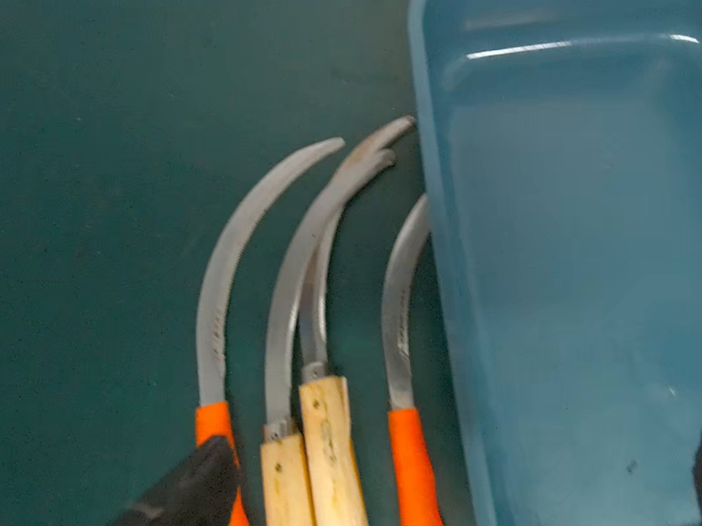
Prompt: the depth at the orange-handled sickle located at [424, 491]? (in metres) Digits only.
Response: 0.229

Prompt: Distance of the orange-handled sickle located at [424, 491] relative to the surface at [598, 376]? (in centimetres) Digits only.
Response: 11.0

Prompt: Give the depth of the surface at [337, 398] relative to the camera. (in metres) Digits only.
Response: 0.241

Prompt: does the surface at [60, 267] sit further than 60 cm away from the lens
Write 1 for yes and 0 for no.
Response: 0

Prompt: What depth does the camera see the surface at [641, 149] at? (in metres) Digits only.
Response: 0.253

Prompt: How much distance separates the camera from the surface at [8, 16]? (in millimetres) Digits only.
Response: 364

